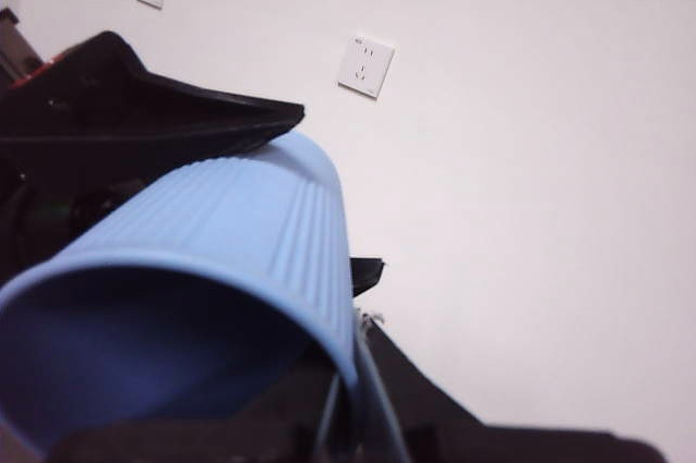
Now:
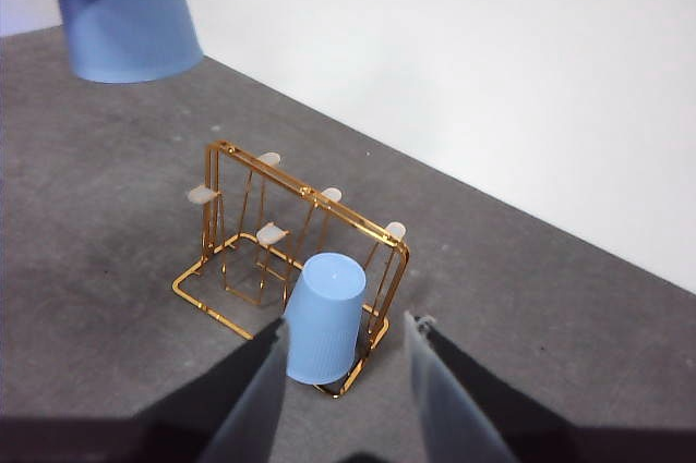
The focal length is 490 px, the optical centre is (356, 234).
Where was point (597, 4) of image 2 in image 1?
[572, 270]
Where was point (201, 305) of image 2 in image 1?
out of view
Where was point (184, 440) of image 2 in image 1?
on the gripper
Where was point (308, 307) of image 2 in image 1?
out of view
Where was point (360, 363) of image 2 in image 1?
out of view
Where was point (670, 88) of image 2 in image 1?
[644, 352]
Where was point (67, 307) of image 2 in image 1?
out of view
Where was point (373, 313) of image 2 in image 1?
out of view
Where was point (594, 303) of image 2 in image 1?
out of view
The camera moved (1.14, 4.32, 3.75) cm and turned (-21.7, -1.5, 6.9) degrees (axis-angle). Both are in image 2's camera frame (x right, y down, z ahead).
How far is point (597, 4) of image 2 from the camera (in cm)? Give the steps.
In image 1: (572, 270)
Lens distortion: small
Without the rotation = (572, 270) rotated by (21.7, 1.5, -6.9) degrees = (592, 49)
Parallax in y = 49 - 4 = 45 px
Pixels from centre = 49 - 234 = -185 px
Depth = (focal length * move down - pixels from centre * move ahead) / parallax = (490 * 4.32 - (-185) * 3.75) / 45 = (2116.8 - (-693.75)) / 45 = 2810.55 / 45 = 62.5 cm
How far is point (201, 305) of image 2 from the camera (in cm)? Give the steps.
In image 1: out of view, so can't triangulate
Estimated depth ~ 53.6 cm
